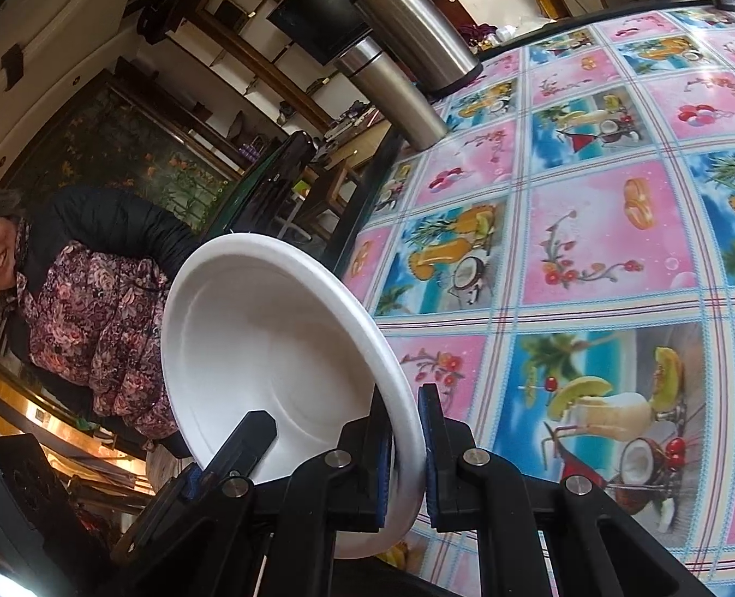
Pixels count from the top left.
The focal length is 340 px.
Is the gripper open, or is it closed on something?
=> The gripper is closed on the rim of a white bowl.
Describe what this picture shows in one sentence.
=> A black gripper holds a white bowl by its rim beside a table covered with a colorful fruit-and-flower patterned tablecloth, with a person in a dark floral jacket and metallic cylinders in the background.
Which one is farther, camera-wise: the patterned tablecloth at (583, 246) or the spot at pixel (282, 429)?
=> patterned tablecloth at (583, 246)
Is the spot at pixel (372, 297) nearer the camera than the spot at pixel (150, 356) is? (yes/no)
=> Yes
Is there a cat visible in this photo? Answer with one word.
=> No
